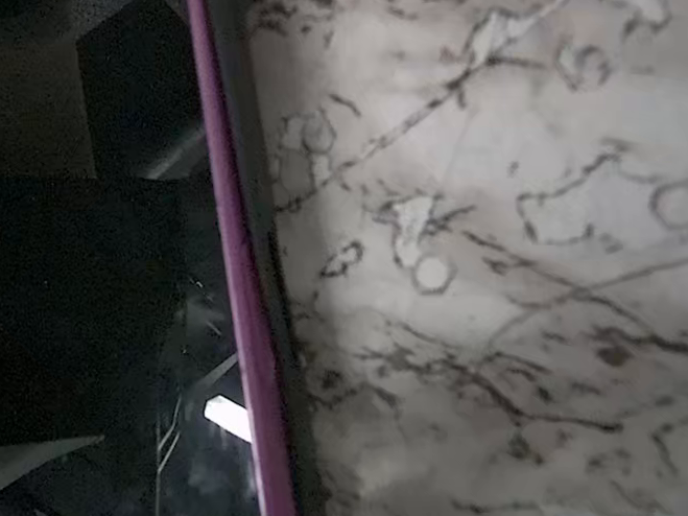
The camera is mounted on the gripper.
Quick one: depth of the surface at [37, 362]? I need it in cm. No need to be exact. -> 11 cm
What distance is the black-screened phone at pixel [46, 314] from the camera at? I need it in cm. No need to be exact. -> 11 cm
depth from camera for the surface at [48, 254]
I need it in cm. No need to be exact. -> 11 cm
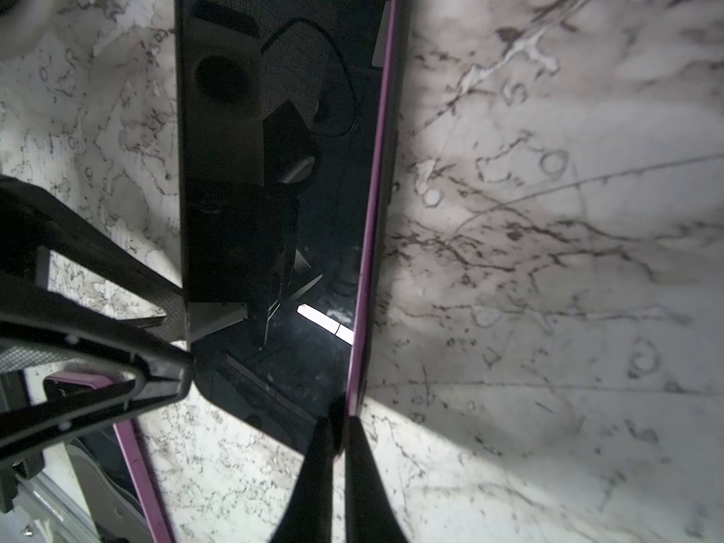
Quick one: depth of the surface at [64, 34]? I need it in cm. No need to be exact. -> 12 cm
What distance is the phone at pixel [276, 212] from the camera at? I need it in cm. No need to be exact. -> 10 cm
depth from camera for the surface at [89, 137]
I need it in cm. No need to be exact. -> 13 cm
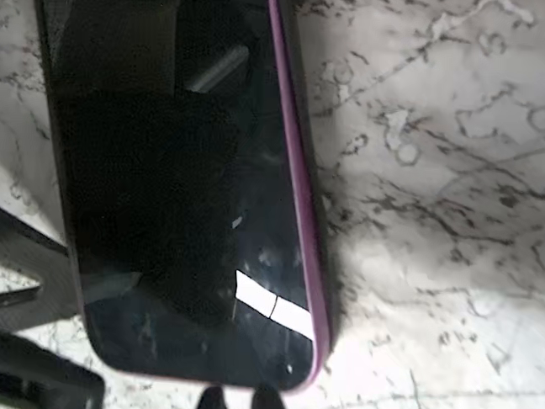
Quick one: depth of the surface at [84, 118]? I need it in cm. No need to be exact. -> 15 cm
What distance is the surface at [83, 223] from the camera at? I need it in cm. No need to be exact. -> 16 cm
depth from camera for the surface at [410, 18]
I need it in cm. No need to be exact. -> 13 cm
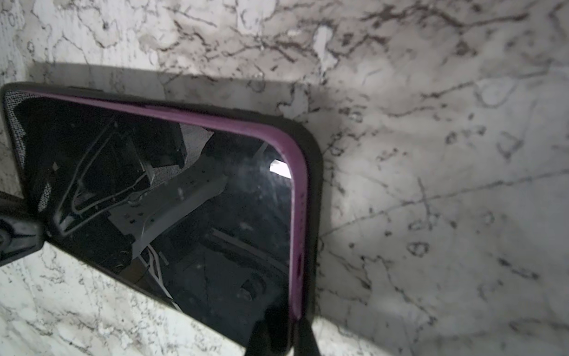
Quick one: depth of the phone at pixel [164, 206]? I need it in cm. No need to be exact. -> 11 cm
What distance is the case at pixel [316, 191] from the camera at? I need it in cm. No need to be exact. -> 9 cm
depth from camera for the surface at [497, 50]
I need it in cm. No need to be exact. -> 7 cm
